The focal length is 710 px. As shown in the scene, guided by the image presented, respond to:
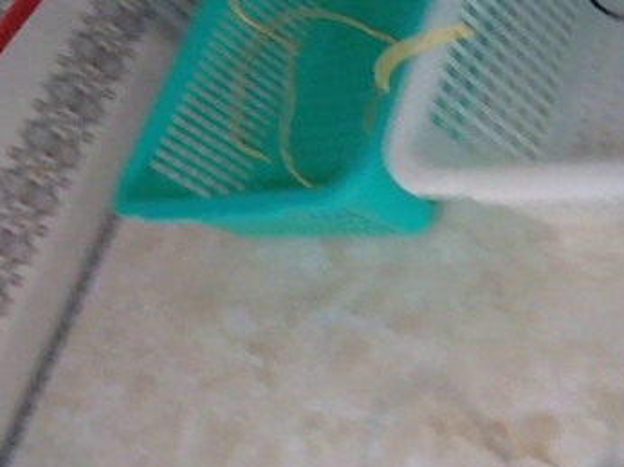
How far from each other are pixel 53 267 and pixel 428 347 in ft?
1.70

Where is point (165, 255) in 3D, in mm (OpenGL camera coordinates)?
(-136, -21, -672)

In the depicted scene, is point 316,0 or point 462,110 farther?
point 316,0

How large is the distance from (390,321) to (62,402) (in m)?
0.37

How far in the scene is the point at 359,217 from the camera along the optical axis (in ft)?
1.41

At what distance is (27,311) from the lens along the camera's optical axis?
2.545 feet

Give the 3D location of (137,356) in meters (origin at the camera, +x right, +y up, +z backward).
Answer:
(-0.150, -0.107, -0.620)

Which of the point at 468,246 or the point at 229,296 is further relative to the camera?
the point at 229,296

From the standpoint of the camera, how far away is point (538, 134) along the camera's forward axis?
0.41 metres

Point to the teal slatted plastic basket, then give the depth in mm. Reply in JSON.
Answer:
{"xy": [325, 201], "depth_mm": 377}

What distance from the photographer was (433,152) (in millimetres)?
363

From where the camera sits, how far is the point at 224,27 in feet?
2.00

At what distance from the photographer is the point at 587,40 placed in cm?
44.0

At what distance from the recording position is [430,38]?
381 mm

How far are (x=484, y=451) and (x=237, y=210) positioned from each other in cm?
19.8

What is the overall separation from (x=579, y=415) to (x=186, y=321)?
1.152ft

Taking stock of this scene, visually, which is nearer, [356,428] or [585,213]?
[585,213]

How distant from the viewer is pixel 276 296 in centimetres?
53.5
